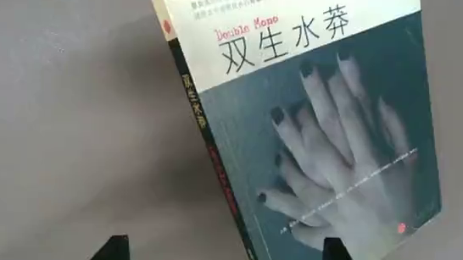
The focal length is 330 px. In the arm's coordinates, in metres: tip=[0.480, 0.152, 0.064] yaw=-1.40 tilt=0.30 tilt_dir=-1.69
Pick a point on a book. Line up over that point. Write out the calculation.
Book: pixel (299, 52)
Going straight down, the gripper lands at: (207, 192)
Offset right in the picture ≈ 0.052 m
Offset up in the picture ≈ 0.088 m
Picture right, in the arm's axes = (cos(yaw), sin(yaw)) = (cos(-1.40), sin(-1.40)) = (0.170, -0.985)
Picture up, in the arm's axes = (-sin(yaw), cos(yaw)) = (0.985, 0.170)
Move = offset right × picture right + offset up × picture up = 0.052 × (0.170, -0.985) + 0.088 × (0.985, 0.170) = (0.096, -0.036) m
New position = tip + move = (0.480, 0.152) + (0.096, -0.036) = (0.576, 0.116) m
Length of the move = √(0.096² + (-0.036)²) = 0.103 m
Lined up before moving (within 0.02 m)? 0.103 ≥ 0.02, so no
